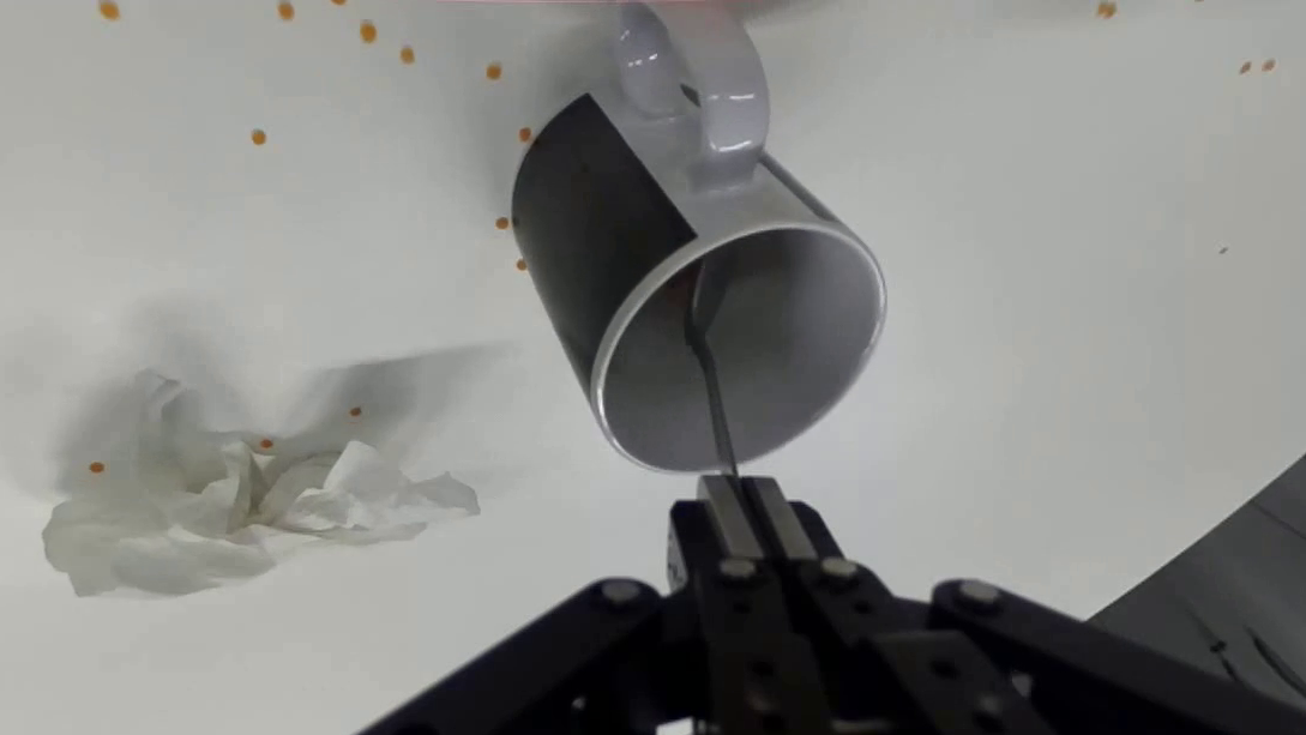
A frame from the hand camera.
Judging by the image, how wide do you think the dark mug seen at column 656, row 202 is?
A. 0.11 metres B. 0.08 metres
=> B
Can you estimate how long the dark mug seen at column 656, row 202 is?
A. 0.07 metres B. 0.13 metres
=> B
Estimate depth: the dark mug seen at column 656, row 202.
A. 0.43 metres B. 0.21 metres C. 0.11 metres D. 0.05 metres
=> B
